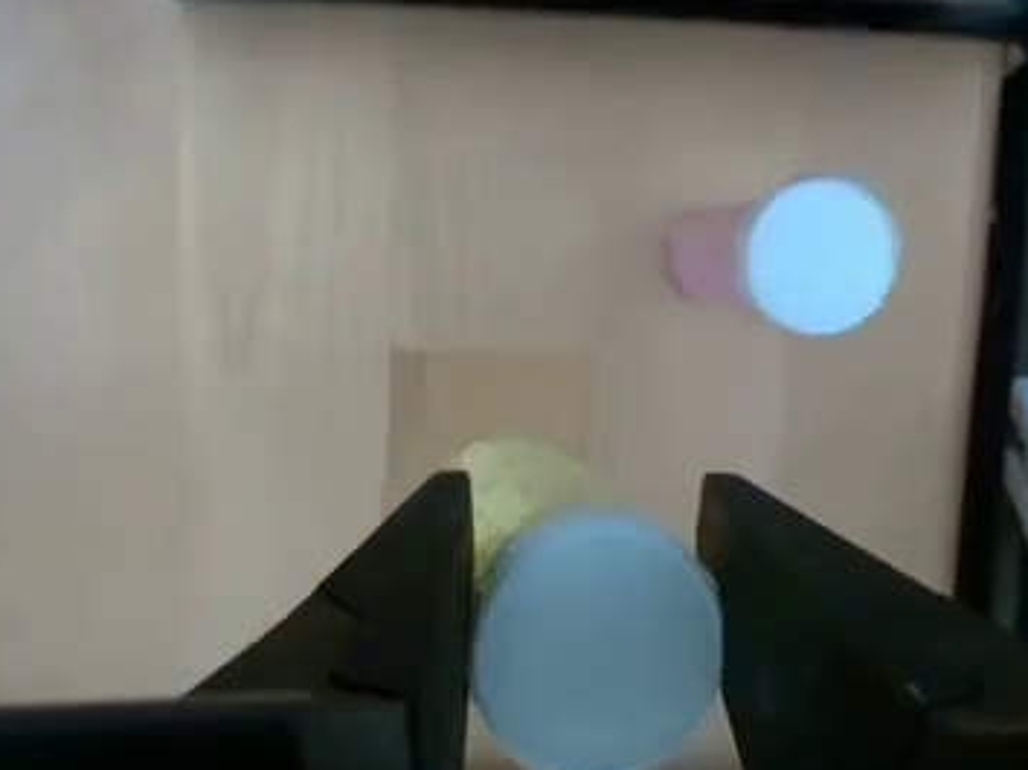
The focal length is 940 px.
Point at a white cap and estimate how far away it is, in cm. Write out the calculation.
Location: (823, 225)
Edges: (744, 255), (898, 255)
Apparent size = 898 − 744 = 154 px
Actual size ≈ 2.7 cm
Depth = focal length × actual size / apparent size = 940 × 2.7 / 154 = 16.5 cm
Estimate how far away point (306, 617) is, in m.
0.072
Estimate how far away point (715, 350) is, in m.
0.224
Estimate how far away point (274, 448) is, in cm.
21.7
